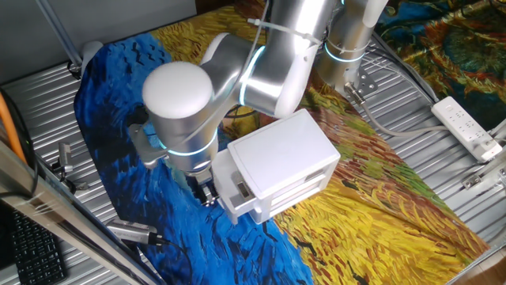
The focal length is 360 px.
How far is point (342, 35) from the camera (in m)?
1.021
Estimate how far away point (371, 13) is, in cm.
92.1
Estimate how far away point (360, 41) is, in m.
1.027
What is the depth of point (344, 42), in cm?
103.6
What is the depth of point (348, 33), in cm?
100.8
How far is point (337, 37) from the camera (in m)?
1.041
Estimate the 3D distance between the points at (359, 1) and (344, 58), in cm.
20.9
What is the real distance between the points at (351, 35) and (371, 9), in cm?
11.0
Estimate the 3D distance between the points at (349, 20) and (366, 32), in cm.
6.6
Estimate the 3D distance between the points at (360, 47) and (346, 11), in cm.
12.6
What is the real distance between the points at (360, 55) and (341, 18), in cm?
14.3
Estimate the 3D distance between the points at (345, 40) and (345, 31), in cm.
3.1
